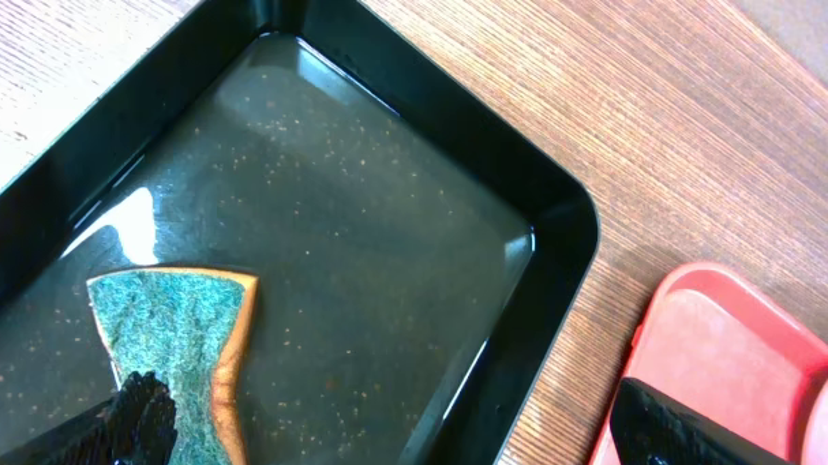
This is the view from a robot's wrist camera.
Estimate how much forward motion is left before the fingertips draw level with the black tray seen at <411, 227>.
4.8 inches

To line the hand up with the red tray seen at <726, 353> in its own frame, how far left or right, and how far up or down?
7.7 inches right, 3.8 inches down

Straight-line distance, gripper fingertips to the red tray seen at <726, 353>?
10.1 inches

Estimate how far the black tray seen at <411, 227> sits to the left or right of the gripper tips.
0.4 inches right

